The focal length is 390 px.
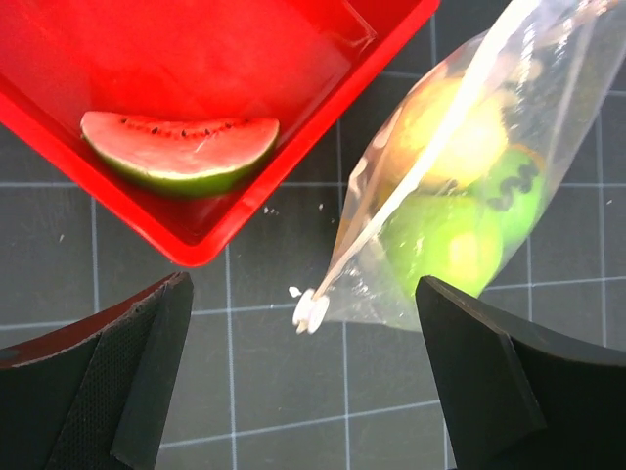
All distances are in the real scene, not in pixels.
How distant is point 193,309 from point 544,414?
0.959 ft

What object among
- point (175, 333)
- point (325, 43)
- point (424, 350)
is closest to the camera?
point (175, 333)

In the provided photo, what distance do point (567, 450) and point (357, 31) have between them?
0.370 meters

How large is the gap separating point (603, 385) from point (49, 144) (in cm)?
27.6

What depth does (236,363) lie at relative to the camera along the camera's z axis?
0.332 m

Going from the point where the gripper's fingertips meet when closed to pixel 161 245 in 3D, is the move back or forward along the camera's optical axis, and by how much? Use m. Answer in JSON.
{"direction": "forward", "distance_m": 0.094}

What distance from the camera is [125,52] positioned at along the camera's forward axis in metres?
0.308

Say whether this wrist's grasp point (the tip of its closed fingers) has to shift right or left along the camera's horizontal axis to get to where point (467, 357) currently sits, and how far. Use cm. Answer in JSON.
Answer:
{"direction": "right", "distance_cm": 4.5}

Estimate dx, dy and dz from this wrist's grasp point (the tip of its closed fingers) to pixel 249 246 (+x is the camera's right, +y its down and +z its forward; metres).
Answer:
(-0.052, -0.010, 0.186)

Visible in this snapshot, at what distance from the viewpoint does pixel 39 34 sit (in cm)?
29.1

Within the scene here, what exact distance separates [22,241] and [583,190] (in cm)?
55.1

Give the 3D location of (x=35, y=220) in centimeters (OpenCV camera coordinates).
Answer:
(-21.5, -1.3, 29.3)

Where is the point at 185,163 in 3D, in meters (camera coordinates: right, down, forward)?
(-0.094, -0.054, 0.279)

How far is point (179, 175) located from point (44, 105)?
0.414ft

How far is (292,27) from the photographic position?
1.126 feet

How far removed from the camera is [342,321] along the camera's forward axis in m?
0.356

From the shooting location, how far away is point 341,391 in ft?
1.169

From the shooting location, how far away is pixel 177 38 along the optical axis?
318 millimetres

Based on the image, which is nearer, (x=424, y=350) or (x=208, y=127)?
(x=208, y=127)

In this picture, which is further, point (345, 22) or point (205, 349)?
point (345, 22)

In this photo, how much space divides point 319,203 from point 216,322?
13.8cm

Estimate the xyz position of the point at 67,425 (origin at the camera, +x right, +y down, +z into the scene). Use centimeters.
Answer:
(-4.7, 3.6, 7.2)

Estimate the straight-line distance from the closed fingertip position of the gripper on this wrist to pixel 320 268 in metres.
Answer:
0.203

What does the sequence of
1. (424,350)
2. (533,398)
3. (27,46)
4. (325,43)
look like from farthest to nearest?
(424,350) > (325,43) > (27,46) > (533,398)

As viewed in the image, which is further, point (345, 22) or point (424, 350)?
point (424, 350)

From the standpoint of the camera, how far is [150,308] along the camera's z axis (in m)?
0.109

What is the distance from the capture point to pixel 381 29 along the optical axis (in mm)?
345
